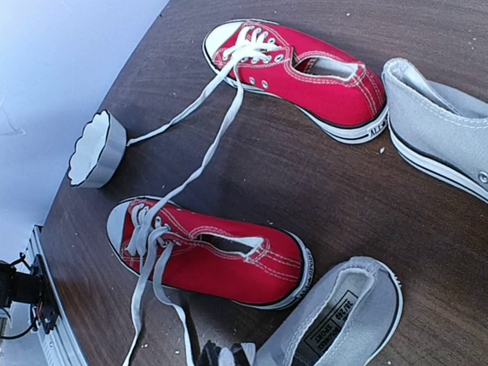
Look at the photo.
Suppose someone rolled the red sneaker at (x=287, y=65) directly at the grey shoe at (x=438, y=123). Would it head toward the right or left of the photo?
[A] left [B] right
B
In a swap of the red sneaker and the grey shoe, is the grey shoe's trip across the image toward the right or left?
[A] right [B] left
B
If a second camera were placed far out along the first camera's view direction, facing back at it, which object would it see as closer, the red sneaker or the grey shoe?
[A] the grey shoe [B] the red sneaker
B
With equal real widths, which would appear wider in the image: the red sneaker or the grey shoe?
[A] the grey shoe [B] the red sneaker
A
